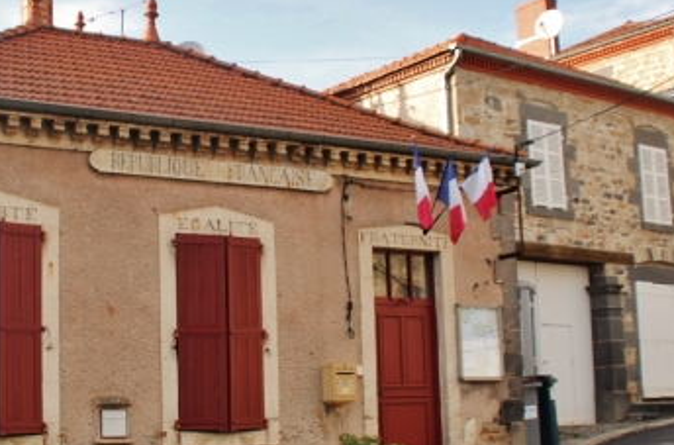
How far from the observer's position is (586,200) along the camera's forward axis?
19.8 meters

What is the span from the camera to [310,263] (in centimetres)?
1214

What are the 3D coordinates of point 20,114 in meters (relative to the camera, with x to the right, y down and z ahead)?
(-2.92, -1.00, 10.43)

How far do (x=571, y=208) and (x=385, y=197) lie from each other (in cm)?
747

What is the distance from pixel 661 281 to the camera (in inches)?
824

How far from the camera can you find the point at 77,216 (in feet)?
35.4

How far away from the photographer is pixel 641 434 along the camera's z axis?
16903 mm

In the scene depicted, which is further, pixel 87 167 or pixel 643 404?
pixel 643 404

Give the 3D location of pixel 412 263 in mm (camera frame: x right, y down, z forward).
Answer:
(838, 467, 13138)

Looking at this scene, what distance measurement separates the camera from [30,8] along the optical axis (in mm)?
13945

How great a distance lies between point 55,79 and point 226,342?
319 cm

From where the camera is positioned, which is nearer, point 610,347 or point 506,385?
point 506,385

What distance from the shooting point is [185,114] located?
11.7m

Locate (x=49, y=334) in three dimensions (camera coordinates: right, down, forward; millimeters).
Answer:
(-2641, 1028, 10372)

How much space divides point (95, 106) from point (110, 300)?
1.86 meters

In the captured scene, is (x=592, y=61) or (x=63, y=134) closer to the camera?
(x=63, y=134)

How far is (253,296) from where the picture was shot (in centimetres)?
1160

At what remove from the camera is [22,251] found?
10355 millimetres

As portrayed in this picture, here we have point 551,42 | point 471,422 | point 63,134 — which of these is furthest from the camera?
point 551,42

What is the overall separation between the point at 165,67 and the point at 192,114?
64.2 inches

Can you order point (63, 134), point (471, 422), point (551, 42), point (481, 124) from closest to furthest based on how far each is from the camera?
1. point (63, 134)
2. point (471, 422)
3. point (481, 124)
4. point (551, 42)

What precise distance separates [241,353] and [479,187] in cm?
315

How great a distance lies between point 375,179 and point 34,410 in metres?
4.65
